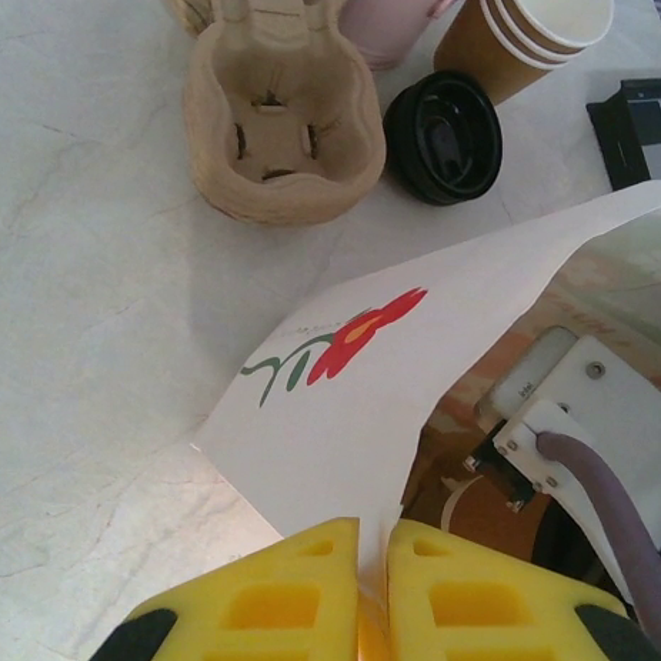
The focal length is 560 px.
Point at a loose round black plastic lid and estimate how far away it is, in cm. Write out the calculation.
Pixel: (446, 119)
Edge pixels: (436, 71), (450, 205)
Size in pixels = √((450 - 436)² + (205 - 71)²) = 135 px
Physical size ≈ 9.2 cm
Depth = focal length × physical size / size in pixels = 560 × 9.2 / 135 = 38.2 cm
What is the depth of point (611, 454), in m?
0.175
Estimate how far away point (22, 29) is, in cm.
33.0
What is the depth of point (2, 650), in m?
0.282
